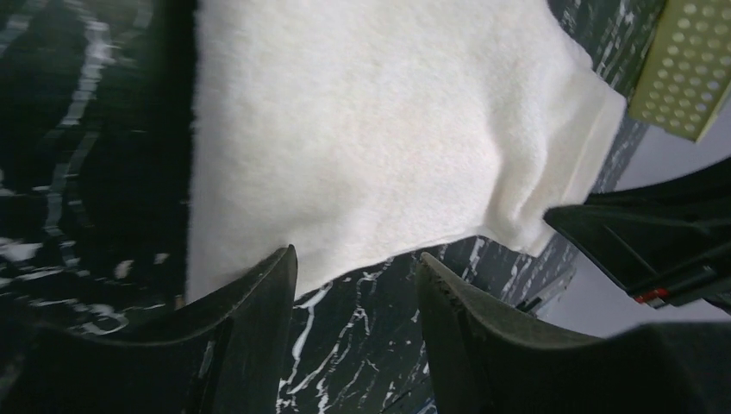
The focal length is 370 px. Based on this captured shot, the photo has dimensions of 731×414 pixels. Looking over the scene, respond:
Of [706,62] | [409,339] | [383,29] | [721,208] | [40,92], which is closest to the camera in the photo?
[40,92]

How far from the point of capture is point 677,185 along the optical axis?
9.56 inches

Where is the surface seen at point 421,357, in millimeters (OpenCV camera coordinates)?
(66, 153, 388)

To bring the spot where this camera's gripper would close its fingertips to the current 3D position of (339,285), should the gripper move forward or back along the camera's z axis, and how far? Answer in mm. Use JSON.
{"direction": "forward", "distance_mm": 68}

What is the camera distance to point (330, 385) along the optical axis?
0.27 m

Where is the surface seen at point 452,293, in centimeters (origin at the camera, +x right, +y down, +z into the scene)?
(2.4, 2.2, 9.8)

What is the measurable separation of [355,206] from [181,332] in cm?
11.9

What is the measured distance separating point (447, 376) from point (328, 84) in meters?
0.11

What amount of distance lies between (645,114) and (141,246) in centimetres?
57.9

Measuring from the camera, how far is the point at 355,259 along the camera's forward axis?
0.671 ft

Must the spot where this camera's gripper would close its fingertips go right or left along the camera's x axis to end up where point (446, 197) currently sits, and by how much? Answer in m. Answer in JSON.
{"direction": "right", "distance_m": 0.054}

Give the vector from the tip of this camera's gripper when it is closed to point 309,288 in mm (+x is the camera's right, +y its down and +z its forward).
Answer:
(-23, 21, 41)

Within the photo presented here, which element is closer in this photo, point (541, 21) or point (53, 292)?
point (53, 292)

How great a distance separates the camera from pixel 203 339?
0.222 feet

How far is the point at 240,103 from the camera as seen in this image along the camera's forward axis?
121 millimetres

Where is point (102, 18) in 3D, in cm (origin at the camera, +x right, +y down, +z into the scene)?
(-6.3, -4.7, 9.0)

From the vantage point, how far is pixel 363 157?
0.17 m

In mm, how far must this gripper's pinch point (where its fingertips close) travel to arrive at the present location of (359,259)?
59

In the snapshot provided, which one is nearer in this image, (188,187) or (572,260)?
(188,187)

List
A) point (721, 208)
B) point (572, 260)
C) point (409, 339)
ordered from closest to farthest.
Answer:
point (721, 208)
point (409, 339)
point (572, 260)

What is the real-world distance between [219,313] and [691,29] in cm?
52.2

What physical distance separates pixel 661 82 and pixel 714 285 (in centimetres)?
31.2

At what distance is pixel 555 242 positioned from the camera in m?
0.57

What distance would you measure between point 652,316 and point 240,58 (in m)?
0.92

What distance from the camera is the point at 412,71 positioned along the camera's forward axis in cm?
16.4

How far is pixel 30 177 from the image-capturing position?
3.74 inches

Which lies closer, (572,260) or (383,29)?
(383,29)
